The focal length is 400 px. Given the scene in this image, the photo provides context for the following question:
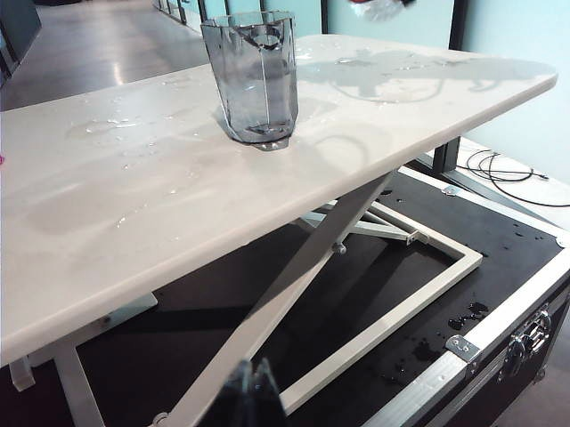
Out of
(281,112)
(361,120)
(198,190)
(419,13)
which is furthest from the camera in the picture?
(419,13)

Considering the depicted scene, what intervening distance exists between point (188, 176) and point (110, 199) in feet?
0.200

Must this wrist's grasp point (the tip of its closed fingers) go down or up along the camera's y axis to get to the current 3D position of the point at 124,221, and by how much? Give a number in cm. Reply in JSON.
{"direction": "up", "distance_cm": 3.3}

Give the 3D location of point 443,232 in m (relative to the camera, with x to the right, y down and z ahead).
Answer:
(0.282, 0.034, 0.756)

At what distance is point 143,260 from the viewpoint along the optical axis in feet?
0.806

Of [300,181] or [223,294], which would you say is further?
[223,294]

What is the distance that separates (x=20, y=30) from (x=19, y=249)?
19.516ft

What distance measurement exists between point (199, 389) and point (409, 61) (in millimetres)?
513

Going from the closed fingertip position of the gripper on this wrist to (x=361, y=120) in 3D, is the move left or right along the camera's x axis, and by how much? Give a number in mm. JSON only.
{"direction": "right", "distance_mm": 78}

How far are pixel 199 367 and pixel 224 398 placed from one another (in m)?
0.509

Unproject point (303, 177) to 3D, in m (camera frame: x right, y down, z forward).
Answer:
(0.008, -0.029, 0.317)

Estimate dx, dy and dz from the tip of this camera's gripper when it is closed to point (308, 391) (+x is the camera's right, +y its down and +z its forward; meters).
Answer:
(0.029, 0.178, 0.399)

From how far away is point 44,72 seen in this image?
13.696 feet

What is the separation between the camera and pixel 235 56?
32.3 centimetres

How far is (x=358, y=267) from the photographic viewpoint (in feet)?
2.263

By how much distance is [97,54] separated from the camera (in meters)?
4.640

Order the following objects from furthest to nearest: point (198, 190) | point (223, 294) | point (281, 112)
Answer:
1. point (223, 294)
2. point (281, 112)
3. point (198, 190)

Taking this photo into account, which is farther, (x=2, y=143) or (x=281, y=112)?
(x=2, y=143)

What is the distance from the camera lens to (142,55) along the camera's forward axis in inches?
176.38

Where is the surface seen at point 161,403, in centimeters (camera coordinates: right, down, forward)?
(-16.4, 23.8, 51.1)

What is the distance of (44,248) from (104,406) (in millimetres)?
342

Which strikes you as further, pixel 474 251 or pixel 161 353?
pixel 474 251

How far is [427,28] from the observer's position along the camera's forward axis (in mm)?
1703

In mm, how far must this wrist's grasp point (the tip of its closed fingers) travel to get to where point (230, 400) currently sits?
14

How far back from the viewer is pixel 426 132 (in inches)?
14.58

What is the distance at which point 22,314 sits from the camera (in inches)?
8.44

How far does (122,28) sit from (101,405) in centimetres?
599.9
